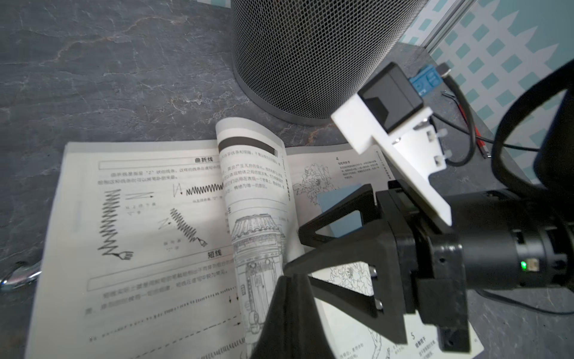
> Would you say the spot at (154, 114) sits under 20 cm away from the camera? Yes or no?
No.
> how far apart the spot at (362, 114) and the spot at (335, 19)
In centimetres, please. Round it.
13 cm.
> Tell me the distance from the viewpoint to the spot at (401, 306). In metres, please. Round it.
0.11 m.
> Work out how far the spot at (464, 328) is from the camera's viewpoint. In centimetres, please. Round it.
10 cm.
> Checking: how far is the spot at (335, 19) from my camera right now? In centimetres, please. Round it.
19 cm.
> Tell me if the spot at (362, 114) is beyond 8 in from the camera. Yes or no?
No.
